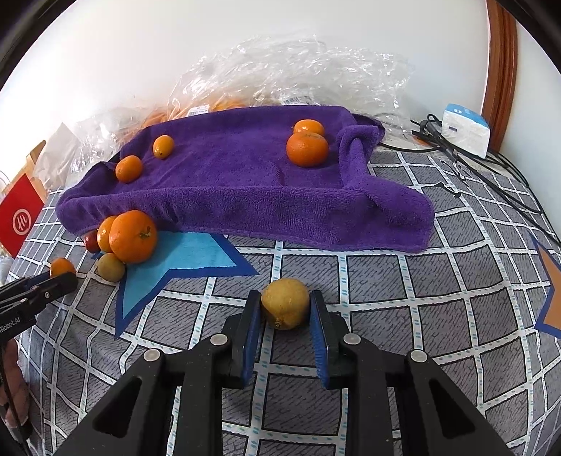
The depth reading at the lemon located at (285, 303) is 103 mm.
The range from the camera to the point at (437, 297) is 110 mm.
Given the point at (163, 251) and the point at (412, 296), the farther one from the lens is the point at (163, 251).
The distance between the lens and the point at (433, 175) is 192 mm.
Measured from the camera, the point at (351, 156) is 174 mm away.
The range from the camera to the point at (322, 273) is 135 mm.
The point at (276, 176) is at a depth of 203 mm.
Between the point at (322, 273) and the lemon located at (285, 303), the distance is 41 mm.
